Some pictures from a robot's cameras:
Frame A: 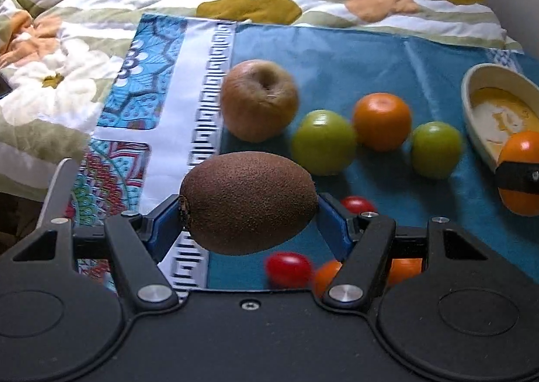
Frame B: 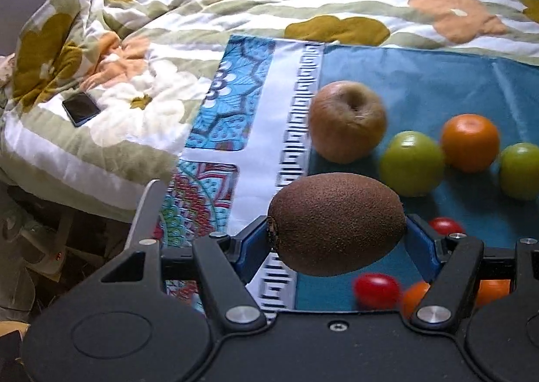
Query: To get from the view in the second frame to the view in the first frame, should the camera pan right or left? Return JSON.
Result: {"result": "right"}
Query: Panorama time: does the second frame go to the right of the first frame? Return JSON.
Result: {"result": "no"}
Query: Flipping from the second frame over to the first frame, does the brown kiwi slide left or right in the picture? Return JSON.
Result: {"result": "left"}
